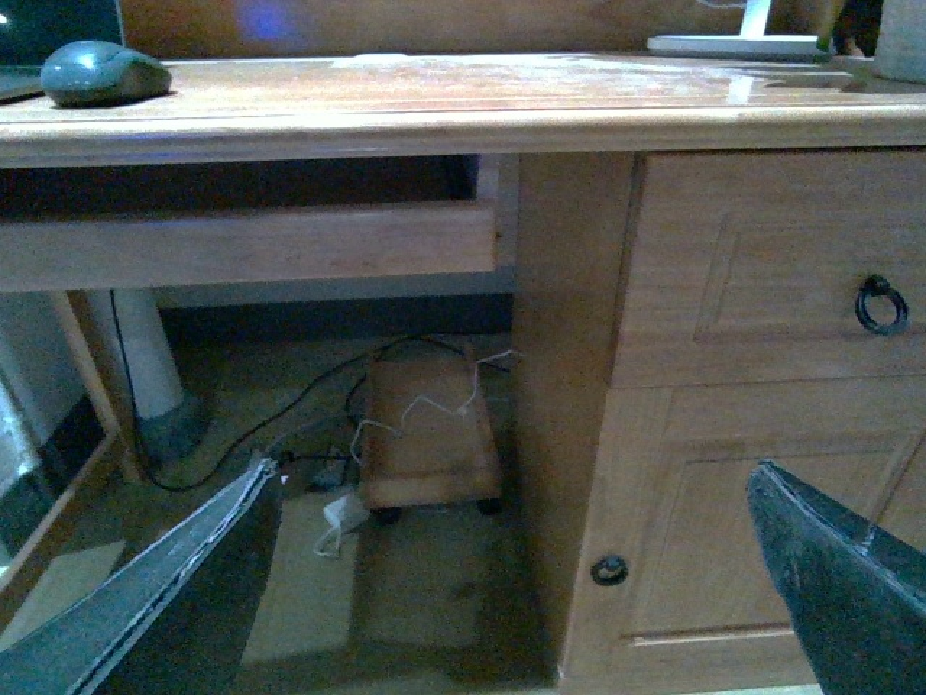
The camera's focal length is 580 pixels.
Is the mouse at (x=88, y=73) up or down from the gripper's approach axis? up
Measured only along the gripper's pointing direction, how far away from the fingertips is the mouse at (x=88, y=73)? 347 mm
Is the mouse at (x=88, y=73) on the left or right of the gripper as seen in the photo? left
